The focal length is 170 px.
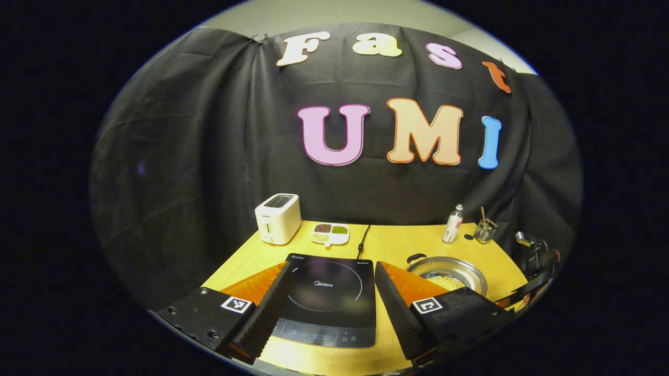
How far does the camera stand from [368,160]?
68.6 cm

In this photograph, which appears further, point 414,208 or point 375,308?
point 414,208

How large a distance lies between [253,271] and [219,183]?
1.638 ft

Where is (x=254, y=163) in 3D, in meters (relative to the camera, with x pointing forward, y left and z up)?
(0.771, 0.410, 0.167)

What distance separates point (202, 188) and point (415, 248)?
92.5 centimetres

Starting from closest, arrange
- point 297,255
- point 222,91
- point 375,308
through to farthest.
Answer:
point 375,308 < point 297,255 < point 222,91

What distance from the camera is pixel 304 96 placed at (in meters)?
0.641

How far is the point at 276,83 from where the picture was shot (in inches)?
25.09

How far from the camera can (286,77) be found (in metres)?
0.618

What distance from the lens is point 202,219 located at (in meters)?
0.551

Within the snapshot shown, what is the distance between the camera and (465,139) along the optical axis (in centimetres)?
55.1

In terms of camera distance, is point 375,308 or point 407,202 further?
point 407,202

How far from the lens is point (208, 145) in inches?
21.99

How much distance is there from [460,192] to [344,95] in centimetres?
74.2

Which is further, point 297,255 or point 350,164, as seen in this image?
point 350,164

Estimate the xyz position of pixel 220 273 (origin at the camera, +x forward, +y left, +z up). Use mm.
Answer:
(388, 374, -305)

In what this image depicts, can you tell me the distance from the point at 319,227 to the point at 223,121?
2.461ft

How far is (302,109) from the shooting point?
66.4 cm

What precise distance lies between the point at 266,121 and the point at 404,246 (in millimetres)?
894

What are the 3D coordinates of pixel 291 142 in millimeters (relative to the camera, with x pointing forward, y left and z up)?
(725, 198, 258)

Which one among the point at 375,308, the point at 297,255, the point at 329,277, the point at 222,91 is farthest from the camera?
the point at 222,91

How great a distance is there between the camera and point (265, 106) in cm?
68.5

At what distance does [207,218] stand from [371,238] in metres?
0.734
